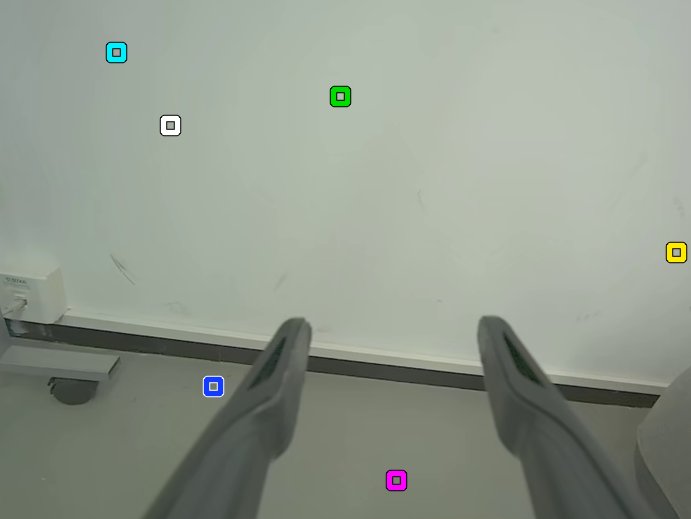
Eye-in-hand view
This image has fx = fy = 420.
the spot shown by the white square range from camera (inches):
24.3
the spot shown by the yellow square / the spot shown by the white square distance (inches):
32.8
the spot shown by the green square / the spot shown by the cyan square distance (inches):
11.6
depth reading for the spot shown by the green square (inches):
23.3
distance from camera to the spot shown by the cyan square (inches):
22.9
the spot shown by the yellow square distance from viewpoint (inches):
26.1
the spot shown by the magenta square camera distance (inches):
24.2
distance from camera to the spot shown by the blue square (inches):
29.0
